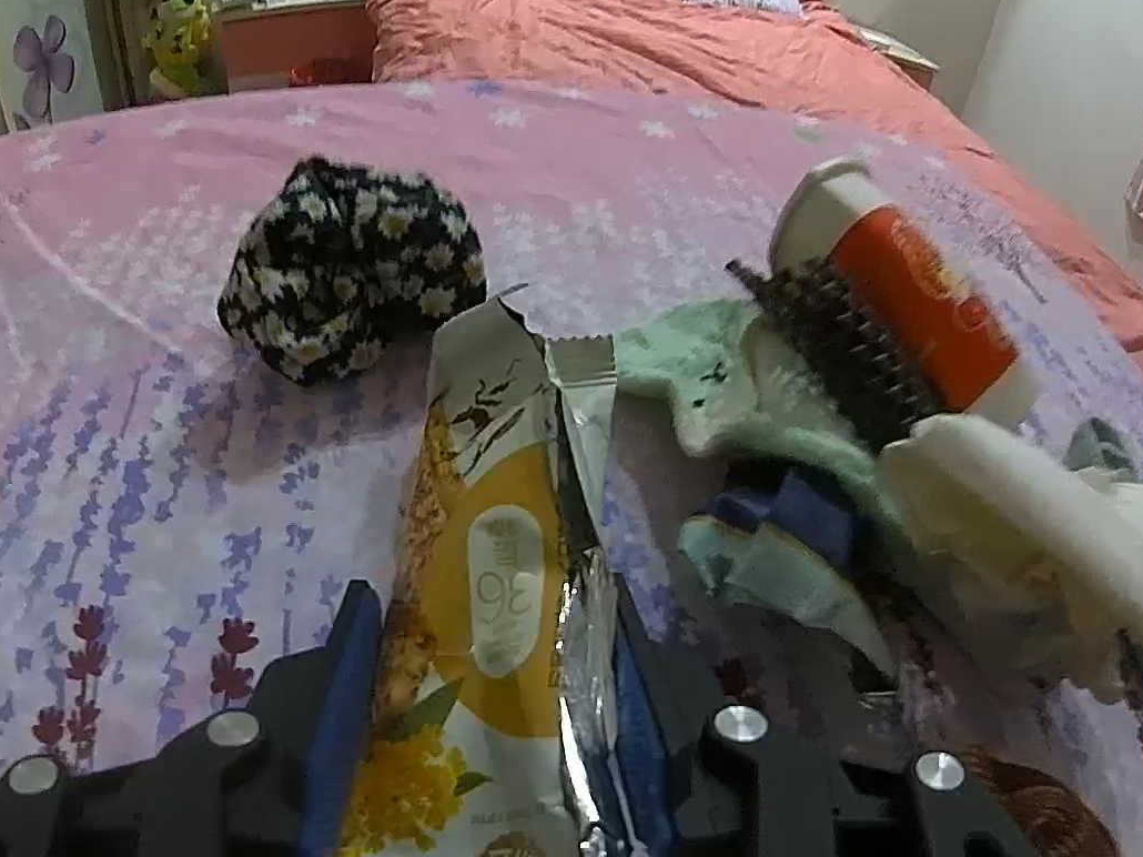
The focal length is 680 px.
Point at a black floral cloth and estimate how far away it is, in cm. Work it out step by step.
Position in the image: (354, 260)
Endpoints: (225, 329), (453, 195)
Size in the image = √((453 − 225)² + (329 − 195)²) = 264 px
True size ≈ 7.2 cm
Distance = focal length × true size / size in the image = 680 × 7.2 / 264 = 18.5 cm
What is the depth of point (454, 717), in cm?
9.6
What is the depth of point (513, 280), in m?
0.231
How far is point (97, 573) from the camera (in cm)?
14.7
